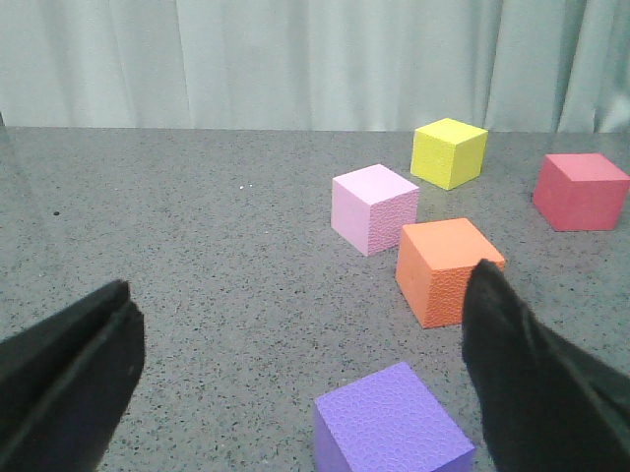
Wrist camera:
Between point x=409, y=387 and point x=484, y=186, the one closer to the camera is point x=409, y=387.
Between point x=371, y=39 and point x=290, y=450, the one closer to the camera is point x=290, y=450.
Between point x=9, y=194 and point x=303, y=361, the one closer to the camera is point x=303, y=361.
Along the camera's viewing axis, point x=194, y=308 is 40.6 centimeters out.
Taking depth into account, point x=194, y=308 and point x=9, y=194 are 32.4 centimeters apart.
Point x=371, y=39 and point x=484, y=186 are 25.8 centimeters apart.
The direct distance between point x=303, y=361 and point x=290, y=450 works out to 7.0 centimeters.
